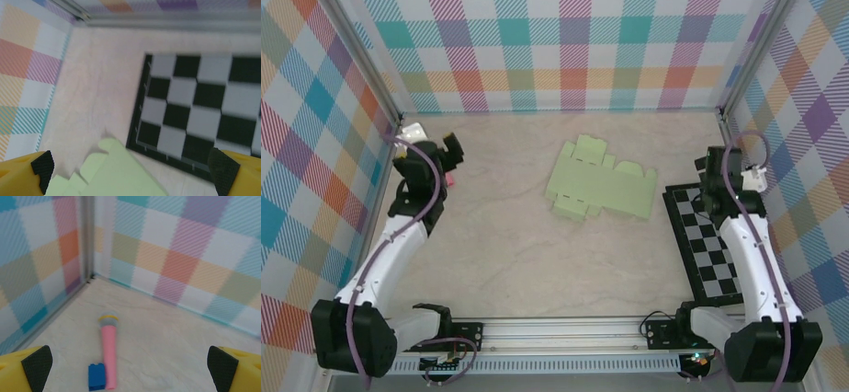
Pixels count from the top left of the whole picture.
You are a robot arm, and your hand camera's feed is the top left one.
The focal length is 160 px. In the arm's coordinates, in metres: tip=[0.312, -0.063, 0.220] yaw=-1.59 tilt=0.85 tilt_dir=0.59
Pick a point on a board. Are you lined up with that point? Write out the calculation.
Board: pixel (204, 102)
Spot straight below the gripper: (194, 142)
Gap right in the picture ≈ 0.018 m
Gap up in the picture ≈ 0.056 m
Picture right, in the arm's axes = (cos(yaw), sin(yaw)) = (cos(-1.59), sin(-1.59)) = (-0.019, -1.000)
Picture up, in the arm's axes = (-sin(yaw), cos(yaw)) = (1.000, -0.019)
Move = gap right × picture right + gap up × picture up = 0.018 × (-0.019, -1.000) + 0.056 × (1.000, -0.019) = (0.056, -0.019) m
Goal = tip + move = (0.312, -0.063) + (0.056, -0.019) = (0.368, -0.082) m
Distance to move = √(0.056² + (-0.019)²) = 0.059 m
Lined up (within 0.02 m)? 0.059 ≥ 0.02, so no
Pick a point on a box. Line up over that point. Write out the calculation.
Box: pixel (118, 171)
Spot straight below the gripper: (194, 142)
Gap right in the picture ≈ -0.171 m
Gap up in the picture ≈ -0.068 m
Picture right, in the arm's axes = (cos(yaw), sin(yaw)) = (cos(-1.59), sin(-1.59)) = (-0.019, -1.000)
Picture up, in the arm's axes = (-sin(yaw), cos(yaw)) = (1.000, -0.019)
Move = gap right × picture right + gap up × picture up = -0.171 × (-0.019, -1.000) + (-0.068) × (1.000, -0.019) = (-0.065, 0.172) m
Goal = tip + move = (0.312, -0.063) + (-0.065, 0.172) = (0.247, 0.109) m
Distance to move = √((-0.065)² + 0.172²) = 0.184 m
Already lined up (within 0.02 m)? 0.184 ≥ 0.02, so no
